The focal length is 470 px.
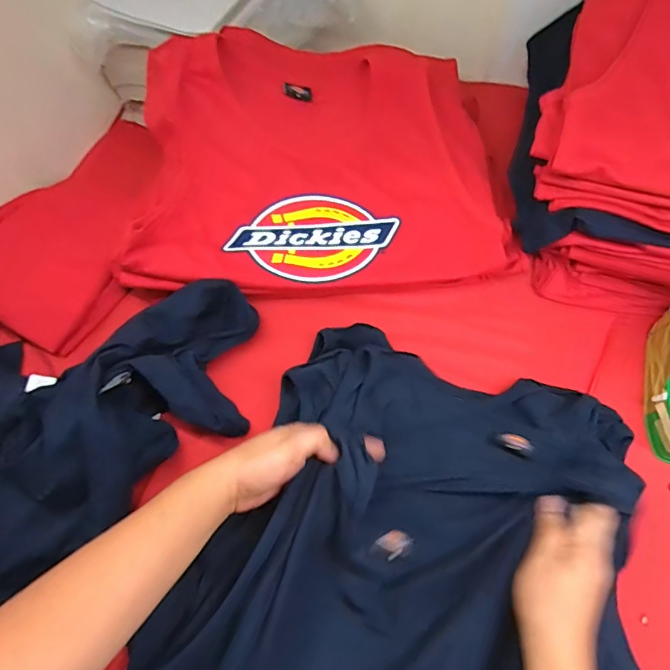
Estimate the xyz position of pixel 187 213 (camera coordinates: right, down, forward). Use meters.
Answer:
(-0.204, -0.167, 0.650)

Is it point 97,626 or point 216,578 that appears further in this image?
point 216,578

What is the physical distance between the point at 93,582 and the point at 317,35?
826mm

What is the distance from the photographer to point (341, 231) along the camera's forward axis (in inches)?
26.08

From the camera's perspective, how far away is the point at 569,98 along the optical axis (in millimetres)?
518

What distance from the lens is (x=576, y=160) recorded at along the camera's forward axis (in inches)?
20.07

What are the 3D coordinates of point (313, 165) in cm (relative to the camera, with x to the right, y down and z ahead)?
(-3.1, -24.6, 68.1)

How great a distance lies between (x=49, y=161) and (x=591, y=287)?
86.1cm

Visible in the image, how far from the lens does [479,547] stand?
18.23 inches

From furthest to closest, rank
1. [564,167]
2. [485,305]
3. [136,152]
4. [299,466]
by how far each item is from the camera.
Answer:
[136,152] > [485,305] > [564,167] > [299,466]

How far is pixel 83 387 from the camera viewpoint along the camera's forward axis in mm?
519

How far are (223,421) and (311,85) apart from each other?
0.502 m

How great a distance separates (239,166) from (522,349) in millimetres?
463

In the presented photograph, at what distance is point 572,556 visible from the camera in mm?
407

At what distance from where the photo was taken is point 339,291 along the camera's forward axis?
0.642 m

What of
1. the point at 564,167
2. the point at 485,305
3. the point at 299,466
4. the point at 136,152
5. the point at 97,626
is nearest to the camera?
the point at 97,626

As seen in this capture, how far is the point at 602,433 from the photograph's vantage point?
53.1 centimetres

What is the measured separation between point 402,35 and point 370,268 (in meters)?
0.519

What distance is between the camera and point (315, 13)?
2.600ft

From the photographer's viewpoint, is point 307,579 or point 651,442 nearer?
point 307,579

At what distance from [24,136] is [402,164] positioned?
1.914 ft

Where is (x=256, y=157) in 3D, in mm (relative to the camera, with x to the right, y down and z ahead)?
(-113, -255, 674)

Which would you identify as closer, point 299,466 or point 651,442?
point 299,466
